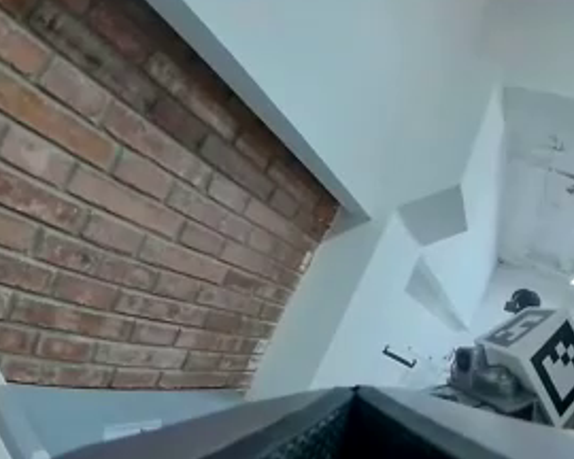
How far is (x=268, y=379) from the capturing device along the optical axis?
95.7 centimetres

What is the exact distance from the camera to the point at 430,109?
0.975 m

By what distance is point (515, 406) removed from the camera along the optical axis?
157 millimetres

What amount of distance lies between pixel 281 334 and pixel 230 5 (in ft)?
2.877

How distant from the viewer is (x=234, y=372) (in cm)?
93.1

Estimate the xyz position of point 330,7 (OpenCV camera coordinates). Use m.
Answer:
(0.071, -0.446, 0.568)

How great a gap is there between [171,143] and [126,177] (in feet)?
0.336

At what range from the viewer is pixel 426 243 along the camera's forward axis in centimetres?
121.7

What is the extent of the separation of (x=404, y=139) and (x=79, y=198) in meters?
0.885

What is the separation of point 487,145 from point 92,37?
1172 mm

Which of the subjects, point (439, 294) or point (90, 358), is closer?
point (90, 358)

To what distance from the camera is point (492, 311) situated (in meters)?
4.960

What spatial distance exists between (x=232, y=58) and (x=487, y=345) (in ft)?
1.677

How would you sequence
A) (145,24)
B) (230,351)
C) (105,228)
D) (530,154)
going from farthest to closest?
(530,154)
(230,351)
(105,228)
(145,24)

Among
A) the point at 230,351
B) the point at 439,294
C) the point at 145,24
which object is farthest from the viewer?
the point at 439,294

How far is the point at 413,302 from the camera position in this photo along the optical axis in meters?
2.334

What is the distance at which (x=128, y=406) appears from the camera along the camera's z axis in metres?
0.617

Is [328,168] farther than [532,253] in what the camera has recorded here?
No

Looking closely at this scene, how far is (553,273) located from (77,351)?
6.212m

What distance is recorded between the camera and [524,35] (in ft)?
3.249

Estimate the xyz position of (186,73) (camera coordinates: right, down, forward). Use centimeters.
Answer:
(-19.1, -28.3, 56.1)

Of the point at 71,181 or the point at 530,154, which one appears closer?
the point at 71,181

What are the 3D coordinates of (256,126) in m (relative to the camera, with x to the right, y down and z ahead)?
(-0.073, -0.232, 0.717)
